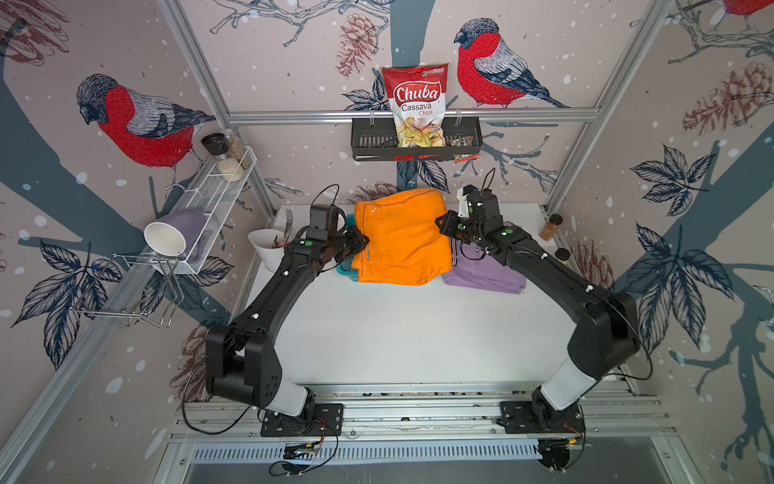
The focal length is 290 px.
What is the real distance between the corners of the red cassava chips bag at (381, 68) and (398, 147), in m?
0.22
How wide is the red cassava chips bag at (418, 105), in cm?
16.0
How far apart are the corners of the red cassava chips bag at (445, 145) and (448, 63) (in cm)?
21.8
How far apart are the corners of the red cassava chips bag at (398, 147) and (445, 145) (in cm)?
14.3
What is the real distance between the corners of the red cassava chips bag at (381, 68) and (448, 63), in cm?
18.4
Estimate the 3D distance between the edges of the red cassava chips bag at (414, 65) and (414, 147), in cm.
21.7
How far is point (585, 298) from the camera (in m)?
0.48
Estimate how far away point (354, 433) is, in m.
0.73
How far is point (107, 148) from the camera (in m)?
0.60
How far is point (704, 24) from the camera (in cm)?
63.6
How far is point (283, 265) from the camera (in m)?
0.56
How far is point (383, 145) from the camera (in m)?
1.08
